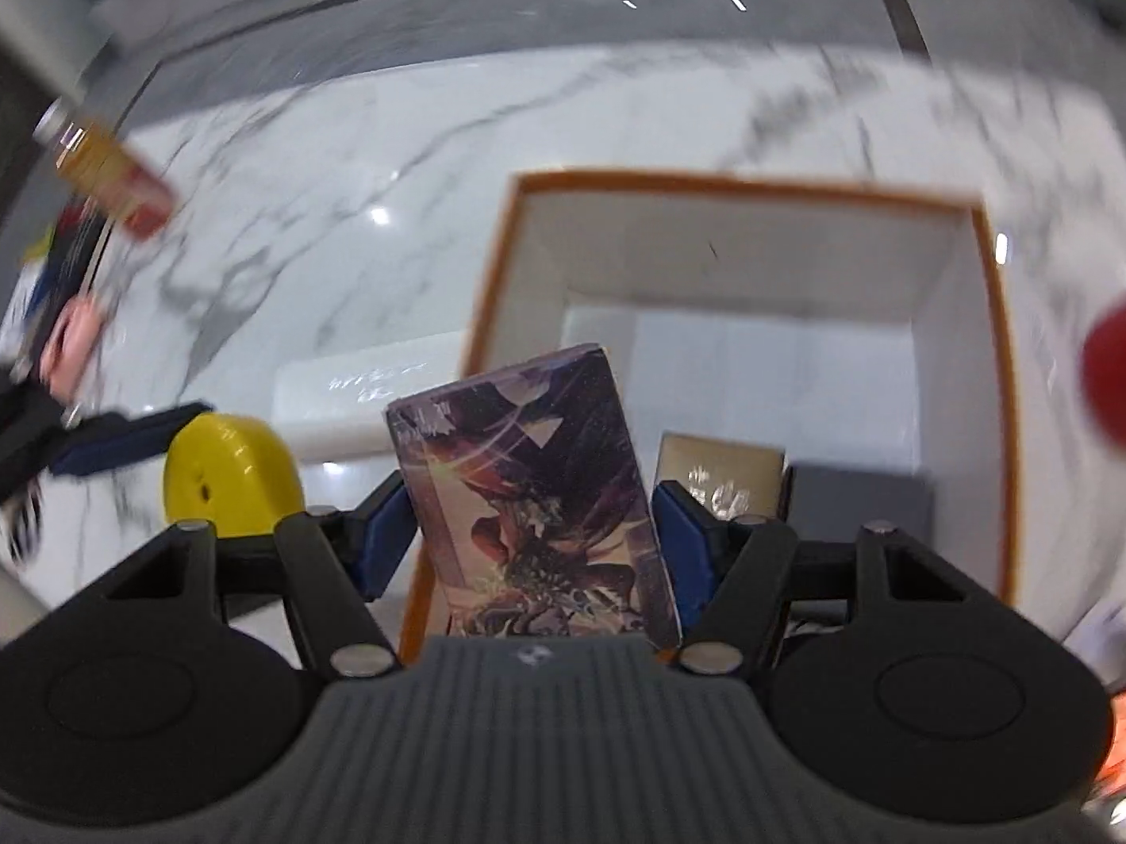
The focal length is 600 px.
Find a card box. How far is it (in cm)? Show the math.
Position in the image: (541, 504)
Edge pixels: (427, 553), (644, 491)
Apparent size = sqrt((644 - 427)**2 + (553 - 491)**2) = 226 px
True size ~ 5.1 cm
Depth = focal length * true size / apparent size = 600 * 5.1 / 226 = 13.5 cm
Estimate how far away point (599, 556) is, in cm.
13.0
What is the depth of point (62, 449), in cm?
13.0
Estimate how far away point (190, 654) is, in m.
0.050
